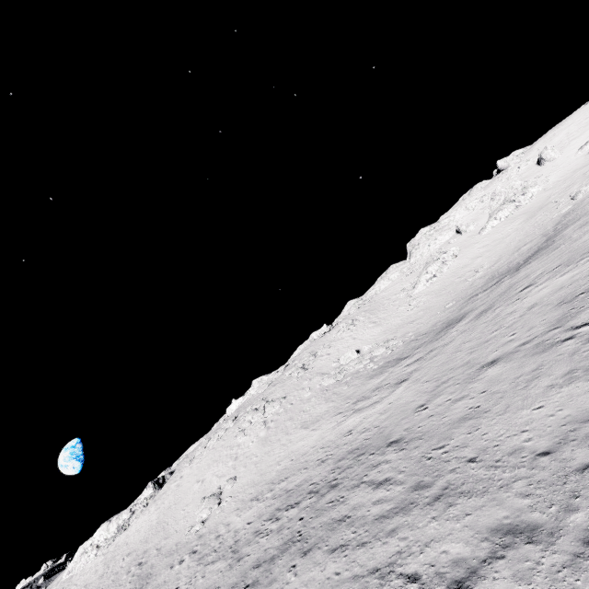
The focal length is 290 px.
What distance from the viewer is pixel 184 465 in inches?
1679

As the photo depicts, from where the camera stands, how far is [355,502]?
1262 centimetres

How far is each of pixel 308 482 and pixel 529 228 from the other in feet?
141

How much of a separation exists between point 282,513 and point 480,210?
2535 inches

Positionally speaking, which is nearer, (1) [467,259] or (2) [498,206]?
(1) [467,259]

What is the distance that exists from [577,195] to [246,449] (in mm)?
50118

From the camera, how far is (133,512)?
127 feet

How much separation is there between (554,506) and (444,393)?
9152 mm

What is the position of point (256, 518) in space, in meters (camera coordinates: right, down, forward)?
(-2.46, 14.46, 19.00)

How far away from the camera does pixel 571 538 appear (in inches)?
245

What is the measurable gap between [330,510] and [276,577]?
10.6 ft

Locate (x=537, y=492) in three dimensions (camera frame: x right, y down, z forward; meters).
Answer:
(6.29, 5.13, 7.61)

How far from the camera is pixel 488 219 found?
53.3m

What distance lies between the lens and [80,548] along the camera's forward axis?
3778cm

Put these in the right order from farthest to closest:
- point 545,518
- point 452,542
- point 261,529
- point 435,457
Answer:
point 261,529
point 435,457
point 452,542
point 545,518

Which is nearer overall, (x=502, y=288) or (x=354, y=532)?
(x=354, y=532)

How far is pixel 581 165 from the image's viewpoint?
4397cm

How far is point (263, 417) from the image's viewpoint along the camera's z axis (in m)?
37.2

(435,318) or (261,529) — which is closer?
(261,529)

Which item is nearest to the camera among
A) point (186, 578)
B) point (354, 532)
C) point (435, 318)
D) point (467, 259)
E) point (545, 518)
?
point (545, 518)

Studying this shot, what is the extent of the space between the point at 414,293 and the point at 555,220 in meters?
19.3

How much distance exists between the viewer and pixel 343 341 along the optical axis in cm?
4612

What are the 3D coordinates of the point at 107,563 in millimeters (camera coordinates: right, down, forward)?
(-19833, 28507, 31188)
